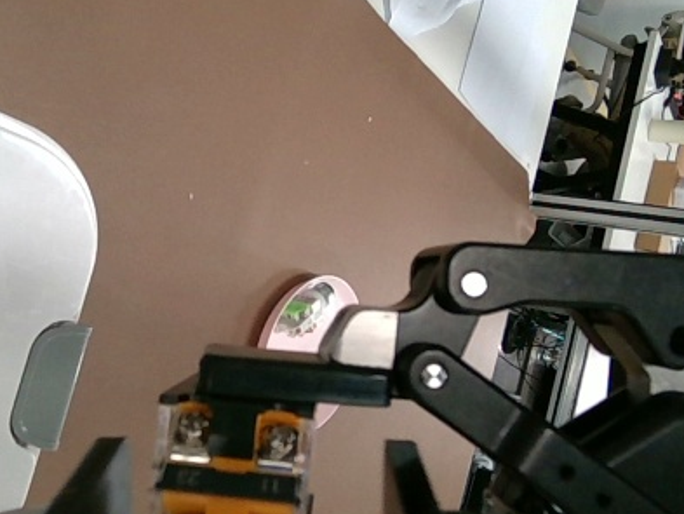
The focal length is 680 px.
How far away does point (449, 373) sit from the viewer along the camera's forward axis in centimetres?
14.2

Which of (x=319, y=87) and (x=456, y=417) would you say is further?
(x=319, y=87)

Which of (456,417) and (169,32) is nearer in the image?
(456,417)

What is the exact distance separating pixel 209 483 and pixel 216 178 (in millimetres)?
496

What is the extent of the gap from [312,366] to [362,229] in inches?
27.13

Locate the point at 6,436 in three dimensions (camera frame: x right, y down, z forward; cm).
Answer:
(-16.1, 8.6, 31.4)

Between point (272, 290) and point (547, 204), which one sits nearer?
point (272, 290)

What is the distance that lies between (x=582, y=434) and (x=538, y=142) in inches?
47.70

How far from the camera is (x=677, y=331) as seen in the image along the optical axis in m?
0.153

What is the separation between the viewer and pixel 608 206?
3.972 feet

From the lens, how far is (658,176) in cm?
209.1

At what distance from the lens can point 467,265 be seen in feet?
0.470

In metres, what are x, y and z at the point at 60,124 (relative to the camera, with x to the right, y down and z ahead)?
(-0.205, -0.096, 0.474)

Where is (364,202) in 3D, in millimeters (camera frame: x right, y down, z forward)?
(26, -66, 823)

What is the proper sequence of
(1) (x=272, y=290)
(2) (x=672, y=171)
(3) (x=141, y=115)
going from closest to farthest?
(3) (x=141, y=115), (1) (x=272, y=290), (2) (x=672, y=171)

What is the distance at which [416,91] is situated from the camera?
0.884 m

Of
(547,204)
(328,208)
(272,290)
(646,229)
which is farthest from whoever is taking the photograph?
(547,204)

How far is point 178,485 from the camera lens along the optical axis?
138 millimetres

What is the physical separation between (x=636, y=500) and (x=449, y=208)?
0.892 m

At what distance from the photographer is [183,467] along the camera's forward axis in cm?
14.0

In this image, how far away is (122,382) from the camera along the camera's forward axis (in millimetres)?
561

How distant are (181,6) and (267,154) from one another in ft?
0.554
